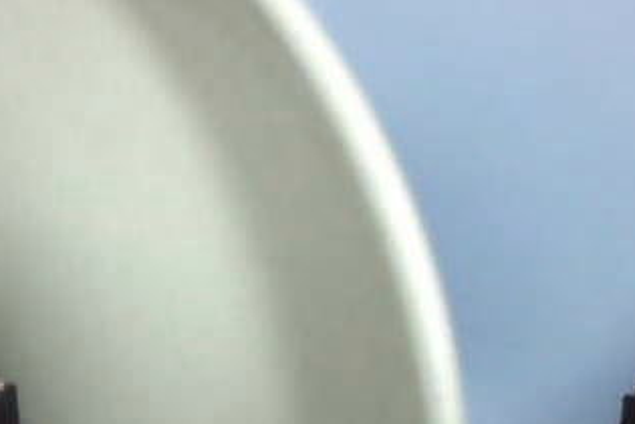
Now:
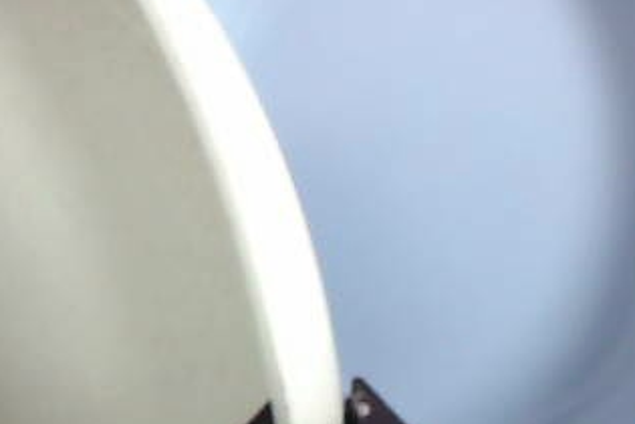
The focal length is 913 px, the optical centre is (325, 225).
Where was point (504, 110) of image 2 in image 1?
[602, 57]
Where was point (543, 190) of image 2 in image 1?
out of view
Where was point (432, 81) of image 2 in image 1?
[518, 35]
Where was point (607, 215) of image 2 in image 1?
out of view
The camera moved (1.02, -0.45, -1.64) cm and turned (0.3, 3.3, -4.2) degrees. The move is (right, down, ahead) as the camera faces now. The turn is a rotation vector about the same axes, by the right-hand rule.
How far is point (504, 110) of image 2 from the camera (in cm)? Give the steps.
In image 1: (602, 57)
Lens distortion: small
With the camera's turn undone = (602, 57) rotated by (-0.3, -3.3, 4.2) degrees = (556, 83)
Parallax in x = 556 - 504 = 52 px
Pixels from centre = 556 - 325 = 231 px
Depth = (focal length * move right - pixels from centre * move ahead) / parallax = (913 * 1.02 - 231 * (-1.64)) / 52 = (931.26 - (-378.84)) / 52 = 1310.1 / 52 = 25.2 cm
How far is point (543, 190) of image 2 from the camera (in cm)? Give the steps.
In image 1: out of view, so can't triangulate
Estimated depth ≈ 25.0 cm
